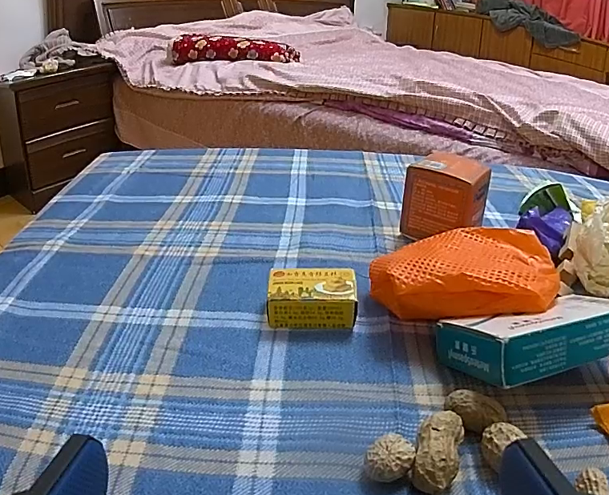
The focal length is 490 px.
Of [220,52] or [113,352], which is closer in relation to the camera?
[113,352]

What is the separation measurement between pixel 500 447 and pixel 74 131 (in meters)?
1.866

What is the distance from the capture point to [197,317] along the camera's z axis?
0.767 ft

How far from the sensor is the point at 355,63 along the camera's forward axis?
1.698m

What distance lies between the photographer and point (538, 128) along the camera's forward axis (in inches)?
34.91

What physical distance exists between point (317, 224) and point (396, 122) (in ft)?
2.741

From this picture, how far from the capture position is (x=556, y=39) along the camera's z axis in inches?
108.46

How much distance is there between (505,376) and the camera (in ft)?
0.543

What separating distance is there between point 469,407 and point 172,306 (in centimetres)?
14.9

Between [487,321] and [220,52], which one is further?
[220,52]

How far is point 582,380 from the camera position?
0.646ft

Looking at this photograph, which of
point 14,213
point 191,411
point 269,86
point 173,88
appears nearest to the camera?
point 191,411

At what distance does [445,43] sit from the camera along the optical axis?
329.2 centimetres

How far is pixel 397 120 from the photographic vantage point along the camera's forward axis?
3.594ft

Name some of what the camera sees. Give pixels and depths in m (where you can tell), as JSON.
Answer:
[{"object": "orange box", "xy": [445, 197], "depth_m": 0.291}, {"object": "teal carton", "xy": [538, 337], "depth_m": 0.169}, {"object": "orange mesh bag", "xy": [461, 273]}, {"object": "small yellow box", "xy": [311, 297], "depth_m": 0.223}]

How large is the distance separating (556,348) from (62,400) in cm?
20.0

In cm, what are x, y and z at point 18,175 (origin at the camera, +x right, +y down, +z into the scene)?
(-110.3, -30.8, 167.6)

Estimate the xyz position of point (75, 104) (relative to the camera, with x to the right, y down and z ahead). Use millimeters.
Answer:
(-842, -549, 1645)
